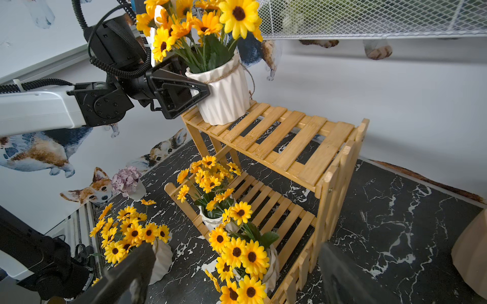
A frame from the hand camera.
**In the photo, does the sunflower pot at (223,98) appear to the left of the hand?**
yes

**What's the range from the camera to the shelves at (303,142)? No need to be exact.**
8 inches

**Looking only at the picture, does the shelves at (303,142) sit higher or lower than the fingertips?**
higher

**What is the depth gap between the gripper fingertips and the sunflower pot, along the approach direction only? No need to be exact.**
8 inches

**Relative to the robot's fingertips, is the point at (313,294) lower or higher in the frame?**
lower

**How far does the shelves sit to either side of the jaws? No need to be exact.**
right: 3 inches

